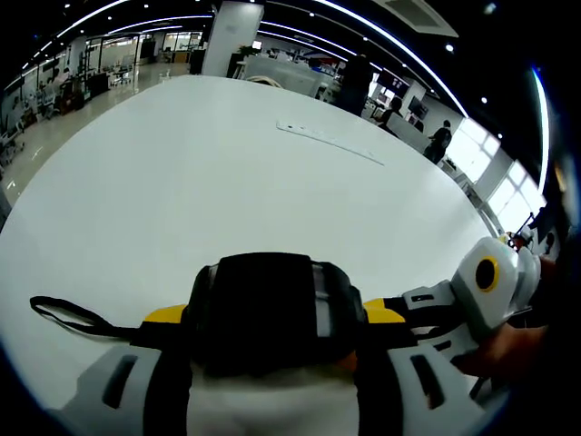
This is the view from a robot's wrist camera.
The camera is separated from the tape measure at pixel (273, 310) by 58 mm.
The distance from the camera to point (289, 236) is 188 mm.
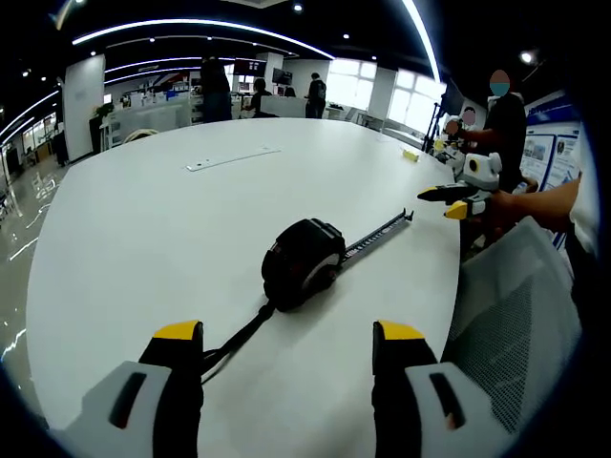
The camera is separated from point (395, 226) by 342 mm.
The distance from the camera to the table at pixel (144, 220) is 263 mm.
